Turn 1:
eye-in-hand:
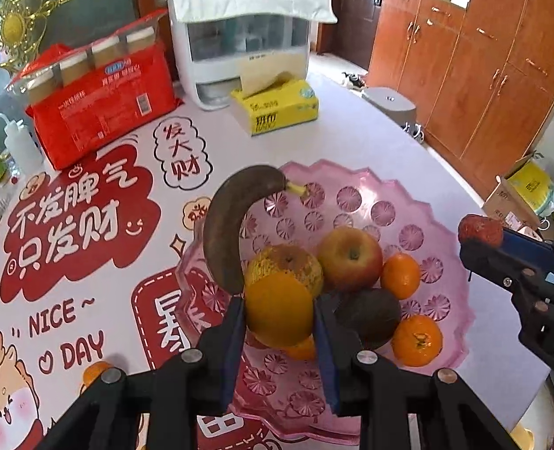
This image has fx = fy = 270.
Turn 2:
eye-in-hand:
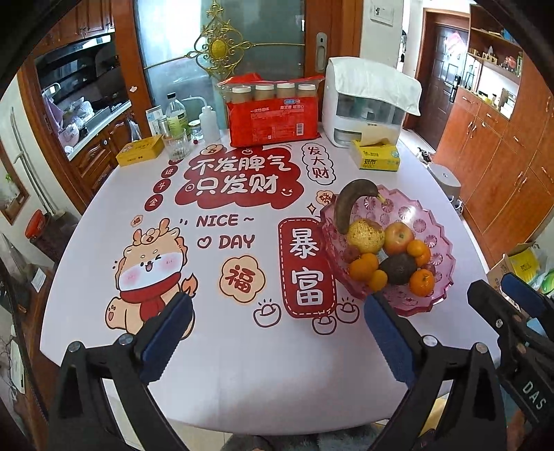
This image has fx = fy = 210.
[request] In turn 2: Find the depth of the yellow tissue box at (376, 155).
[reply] 52.5 cm
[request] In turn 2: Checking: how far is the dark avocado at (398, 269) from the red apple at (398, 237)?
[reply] 6.7 cm
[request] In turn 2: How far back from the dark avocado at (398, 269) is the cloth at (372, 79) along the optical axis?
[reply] 12.0 cm
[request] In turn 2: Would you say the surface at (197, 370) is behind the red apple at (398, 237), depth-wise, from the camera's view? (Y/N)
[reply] N
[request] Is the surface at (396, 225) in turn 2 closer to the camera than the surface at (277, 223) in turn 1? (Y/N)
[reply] N
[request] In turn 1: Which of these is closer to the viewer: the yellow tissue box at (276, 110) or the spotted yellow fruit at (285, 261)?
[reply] the spotted yellow fruit
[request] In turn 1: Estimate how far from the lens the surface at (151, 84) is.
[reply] 42.4 cm
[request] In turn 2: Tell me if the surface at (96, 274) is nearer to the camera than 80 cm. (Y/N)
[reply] Y
